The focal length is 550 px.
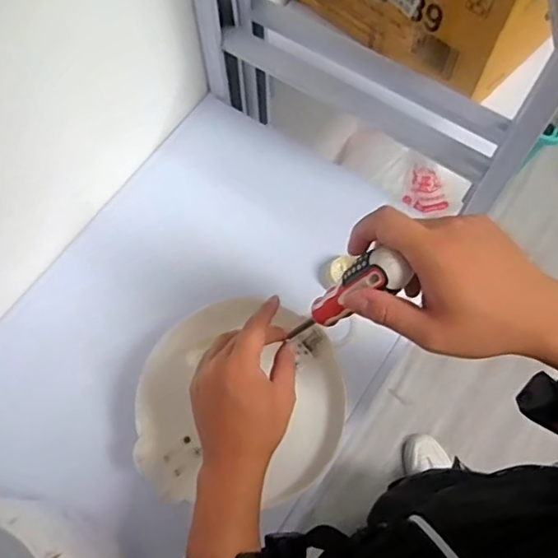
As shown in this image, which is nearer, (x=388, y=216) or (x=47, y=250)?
(x=388, y=216)

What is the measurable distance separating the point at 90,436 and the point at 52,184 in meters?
0.32

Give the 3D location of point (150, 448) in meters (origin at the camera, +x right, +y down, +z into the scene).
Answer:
(-0.127, 0.167, 0.543)

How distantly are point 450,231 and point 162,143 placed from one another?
493mm

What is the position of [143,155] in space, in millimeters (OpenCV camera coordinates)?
(-180, -164, 733)

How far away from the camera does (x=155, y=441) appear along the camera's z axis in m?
0.55

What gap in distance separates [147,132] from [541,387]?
0.55m

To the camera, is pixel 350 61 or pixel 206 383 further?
pixel 350 61

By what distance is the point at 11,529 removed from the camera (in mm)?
378

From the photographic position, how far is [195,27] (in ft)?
2.19

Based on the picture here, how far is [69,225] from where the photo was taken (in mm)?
714

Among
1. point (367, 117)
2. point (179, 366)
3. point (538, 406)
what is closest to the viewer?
point (538, 406)

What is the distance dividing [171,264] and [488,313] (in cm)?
46.1

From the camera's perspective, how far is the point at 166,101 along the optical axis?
0.71 metres

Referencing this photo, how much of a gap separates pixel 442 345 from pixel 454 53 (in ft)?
1.57

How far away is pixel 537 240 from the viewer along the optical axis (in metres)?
1.82

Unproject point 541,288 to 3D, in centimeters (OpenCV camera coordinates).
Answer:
(16.7, 0.6, 35.0)

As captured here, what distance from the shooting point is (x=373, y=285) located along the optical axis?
36.8 cm

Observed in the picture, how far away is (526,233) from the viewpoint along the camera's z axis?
1819mm

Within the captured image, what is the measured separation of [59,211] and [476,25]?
0.55 meters

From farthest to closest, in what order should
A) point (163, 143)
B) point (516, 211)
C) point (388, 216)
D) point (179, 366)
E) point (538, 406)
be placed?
point (516, 211), point (163, 143), point (179, 366), point (538, 406), point (388, 216)

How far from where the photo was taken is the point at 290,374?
0.49m

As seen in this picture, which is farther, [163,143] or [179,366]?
[163,143]
